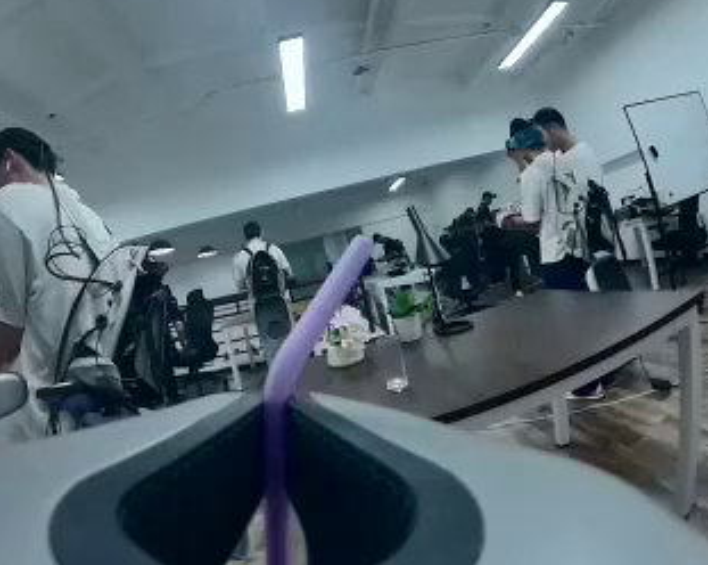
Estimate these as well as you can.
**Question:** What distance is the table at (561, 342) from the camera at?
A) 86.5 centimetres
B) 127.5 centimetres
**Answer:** A

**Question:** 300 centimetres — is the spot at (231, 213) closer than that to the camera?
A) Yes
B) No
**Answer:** B

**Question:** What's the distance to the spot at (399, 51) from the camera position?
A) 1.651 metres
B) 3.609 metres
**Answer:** B

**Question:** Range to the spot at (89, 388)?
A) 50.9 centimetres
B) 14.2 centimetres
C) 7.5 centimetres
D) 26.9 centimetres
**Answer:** A

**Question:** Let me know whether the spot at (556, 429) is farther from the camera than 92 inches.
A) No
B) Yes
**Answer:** A

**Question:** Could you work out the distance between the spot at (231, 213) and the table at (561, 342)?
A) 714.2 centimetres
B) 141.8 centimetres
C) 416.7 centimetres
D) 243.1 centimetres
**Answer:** C

